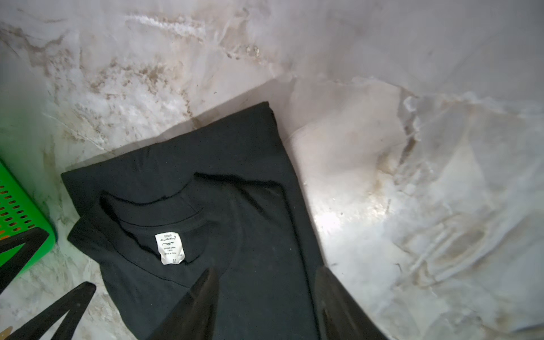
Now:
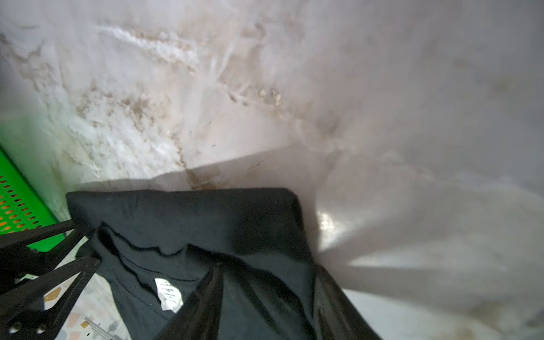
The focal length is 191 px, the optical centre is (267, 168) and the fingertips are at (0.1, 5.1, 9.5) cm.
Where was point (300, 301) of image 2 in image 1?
[282, 187]
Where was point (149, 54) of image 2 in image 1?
[168, 33]
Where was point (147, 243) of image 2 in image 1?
[152, 196]
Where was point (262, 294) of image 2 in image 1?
[255, 190]
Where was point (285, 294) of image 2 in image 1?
[271, 185]
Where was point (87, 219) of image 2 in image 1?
[86, 195]
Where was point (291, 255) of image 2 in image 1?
[272, 154]
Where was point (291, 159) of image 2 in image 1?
[268, 91]
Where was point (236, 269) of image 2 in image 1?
[235, 182]
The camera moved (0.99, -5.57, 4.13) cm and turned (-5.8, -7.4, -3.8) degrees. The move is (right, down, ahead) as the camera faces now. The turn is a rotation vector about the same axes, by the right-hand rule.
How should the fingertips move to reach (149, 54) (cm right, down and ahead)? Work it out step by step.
Same point in image 1: (168, 33)
Lens distortion: small
With the camera's turn undone = (168, 33) rotated by (5.8, 7.4, 3.8) degrees = (201, 5)
Parallax in x = 201 - 149 = 52 px
Pixels from centre = 201 - 267 = -66 px
Depth = (focal length * move right - pixels from centre * move ahead) / parallax = (191 * 0.99 - (-66) * 4.13) / 52 = (189.09 - (-272.58)) / 52 = 461.67 / 52 = 8.9 cm
Right of the camera ~ -5.5 cm
Down from the camera ~ -5.0 cm
From the fingertips = (right, down, depth) - fingertips = (-5.5, -5.0, 8.9) - (0.1, 5.1, 9.5) = (-5.6, -10.1, -0.6) cm
Between the fingers? no
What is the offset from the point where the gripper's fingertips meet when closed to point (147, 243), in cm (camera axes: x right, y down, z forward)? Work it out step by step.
Same point in image 1: (152, 196)
Lens distortion: small
With the camera's turn undone = (152, 196) rotated by (5.8, 7.4, 3.8) degrees = (183, 169)
Parallax in y = 169 - 243 = -74 px
Pixels from centre = 169 - 168 = 1 px
Depth = (focal length * move down - pixels from centre * move ahead) / parallax = (191 * (-5.57) - 1 * 4.13) / (-74) = (-1063.87 - 4.13) / (-74) = -1068 / (-74) = 14.4 cm
Right of the camera ~ -9.2 cm
Down from the camera ~ 5.3 cm
From the fingertips = (right, down, depth) - fingertips = (-9.2, 5.3, 14.4) - (0.1, 5.1, 9.5) = (-9.3, 0.2, 4.9) cm
Between the fingers? no
